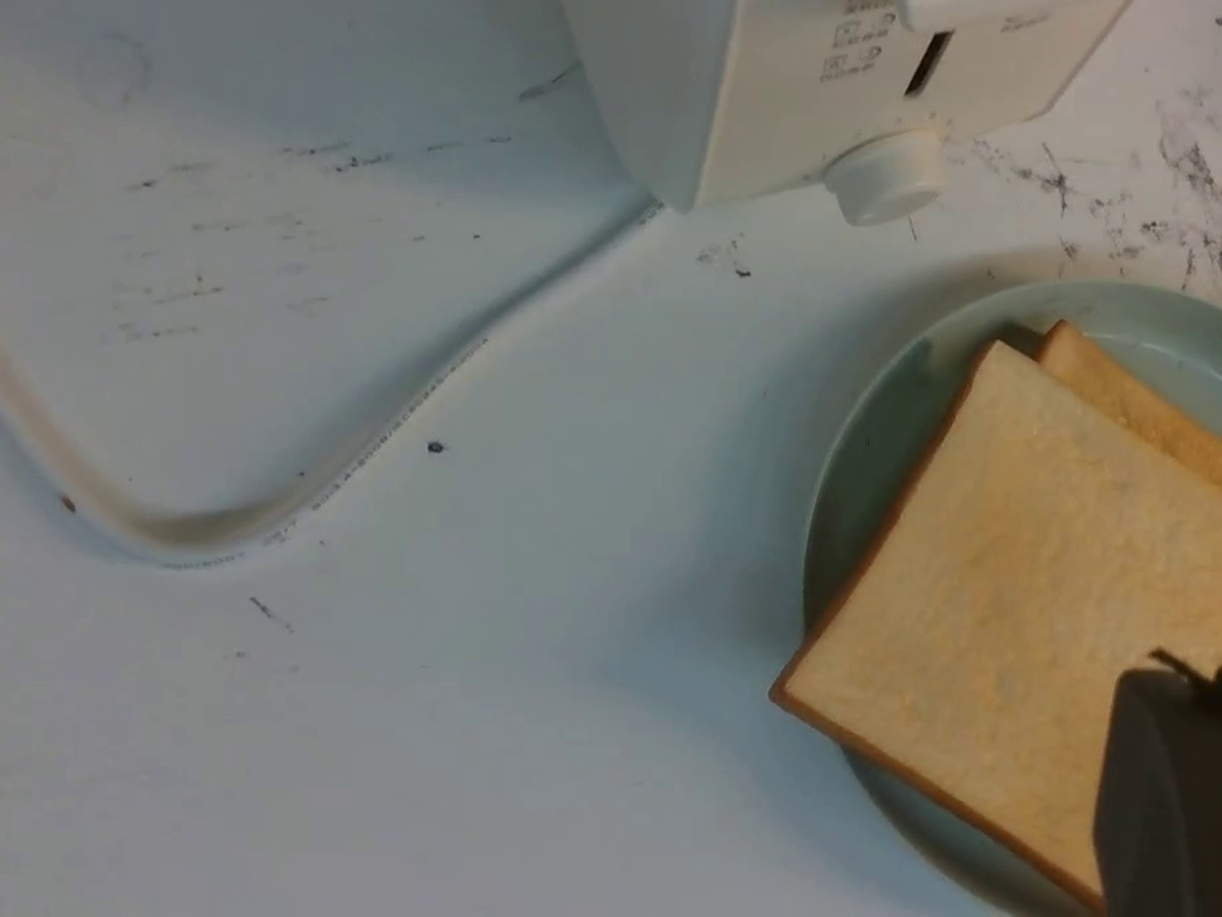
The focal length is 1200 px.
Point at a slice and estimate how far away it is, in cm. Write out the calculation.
Location: (1064, 558)
Opposite edges: (941, 801), (1164, 454)
Size in pixels = sqrt((1164 - 941)**2 + (801 - 454)**2) = 412 px
Actual size ~ 11.4 cm
Depth = focal length * actual size / size in pixels = 1200 * 11.4 / 412 = 33.2 cm
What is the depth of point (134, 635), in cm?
31.6
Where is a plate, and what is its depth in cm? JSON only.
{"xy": [1182, 344], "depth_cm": 37.6}
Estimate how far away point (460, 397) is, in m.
0.340
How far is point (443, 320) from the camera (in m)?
0.343
